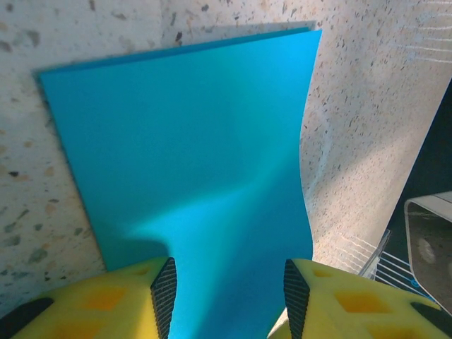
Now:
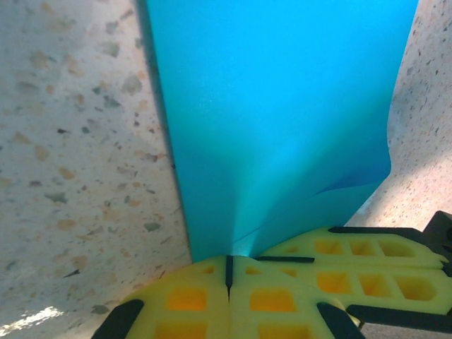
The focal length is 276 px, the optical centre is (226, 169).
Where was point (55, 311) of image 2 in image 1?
out of view
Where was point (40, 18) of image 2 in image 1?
out of view
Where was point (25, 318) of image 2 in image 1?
out of view
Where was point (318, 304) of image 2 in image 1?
on the gripper
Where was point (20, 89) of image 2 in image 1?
out of view
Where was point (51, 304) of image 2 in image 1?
out of view
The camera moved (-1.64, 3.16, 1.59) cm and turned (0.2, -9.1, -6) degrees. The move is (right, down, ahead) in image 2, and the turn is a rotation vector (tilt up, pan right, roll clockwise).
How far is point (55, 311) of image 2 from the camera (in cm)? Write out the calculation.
Match in image 1: out of view, so can't triangulate
Estimated depth ≈ 6.4 cm
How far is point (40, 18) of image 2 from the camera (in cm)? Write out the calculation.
Match in image 1: out of view, so can't triangulate
Estimated depth ≈ 4.0 cm
